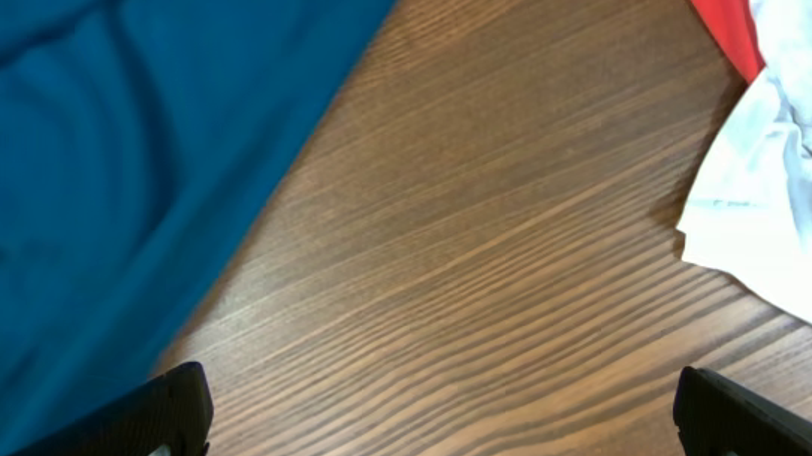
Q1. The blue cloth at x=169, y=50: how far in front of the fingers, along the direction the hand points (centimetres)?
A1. roughly 24.6 cm

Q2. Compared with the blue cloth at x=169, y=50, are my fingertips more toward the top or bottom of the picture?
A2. bottom

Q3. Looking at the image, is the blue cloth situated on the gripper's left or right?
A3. left

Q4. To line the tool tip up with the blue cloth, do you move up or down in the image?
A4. up

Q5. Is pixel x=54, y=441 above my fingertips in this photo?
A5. no

